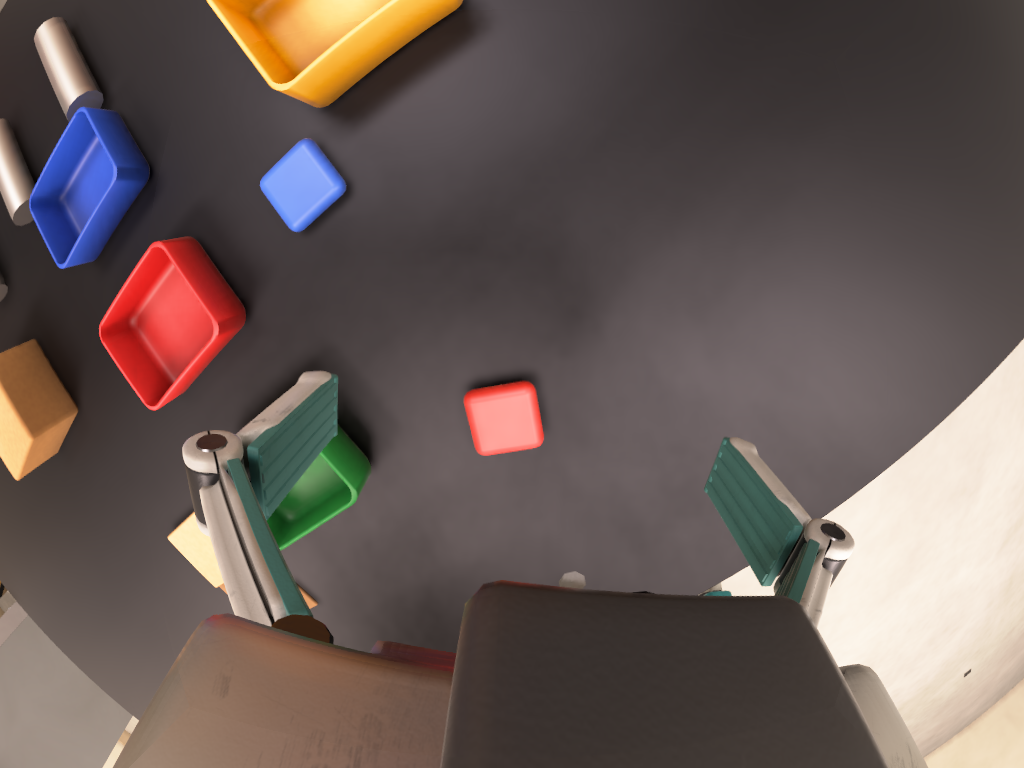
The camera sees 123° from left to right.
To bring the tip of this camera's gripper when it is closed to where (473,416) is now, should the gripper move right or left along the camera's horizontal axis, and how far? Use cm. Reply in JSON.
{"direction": "left", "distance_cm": 2.8}

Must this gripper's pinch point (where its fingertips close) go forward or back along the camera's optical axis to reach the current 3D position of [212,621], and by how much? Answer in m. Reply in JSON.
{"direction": "back", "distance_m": 0.127}

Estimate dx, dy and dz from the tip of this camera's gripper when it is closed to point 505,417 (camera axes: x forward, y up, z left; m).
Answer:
(0.087, 0.001, 0.011)

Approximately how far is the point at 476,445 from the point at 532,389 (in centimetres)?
4.6

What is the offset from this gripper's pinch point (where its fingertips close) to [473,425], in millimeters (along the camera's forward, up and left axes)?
(90, -4, 28)

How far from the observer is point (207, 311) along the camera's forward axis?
21.7 centimetres

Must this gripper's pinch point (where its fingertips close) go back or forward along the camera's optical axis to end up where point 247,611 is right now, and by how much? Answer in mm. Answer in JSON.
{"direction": "back", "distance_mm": 101}

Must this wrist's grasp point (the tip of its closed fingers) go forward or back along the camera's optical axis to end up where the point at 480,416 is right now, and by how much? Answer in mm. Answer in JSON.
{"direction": "forward", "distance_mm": 87}

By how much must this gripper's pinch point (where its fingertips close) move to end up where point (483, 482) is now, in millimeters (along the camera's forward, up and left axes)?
(115, -41, 25)

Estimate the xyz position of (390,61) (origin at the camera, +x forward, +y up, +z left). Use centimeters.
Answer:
(20.4, 16.8, 6.3)

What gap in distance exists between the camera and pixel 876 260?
0.230 m

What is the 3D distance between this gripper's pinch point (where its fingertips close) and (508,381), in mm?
95

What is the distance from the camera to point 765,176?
21.9 centimetres

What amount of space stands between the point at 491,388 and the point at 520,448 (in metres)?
0.038

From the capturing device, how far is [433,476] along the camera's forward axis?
286mm

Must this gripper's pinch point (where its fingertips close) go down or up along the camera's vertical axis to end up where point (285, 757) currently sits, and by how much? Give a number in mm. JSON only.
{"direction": "down", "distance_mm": 16}

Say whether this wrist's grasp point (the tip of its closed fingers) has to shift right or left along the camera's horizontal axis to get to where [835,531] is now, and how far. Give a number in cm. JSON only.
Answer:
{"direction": "right", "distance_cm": 8.7}

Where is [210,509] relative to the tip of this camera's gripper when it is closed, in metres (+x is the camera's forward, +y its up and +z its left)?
(-0.078, -0.010, 0.077)

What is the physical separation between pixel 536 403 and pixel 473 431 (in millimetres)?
38

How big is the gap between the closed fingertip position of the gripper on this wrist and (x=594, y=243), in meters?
0.118
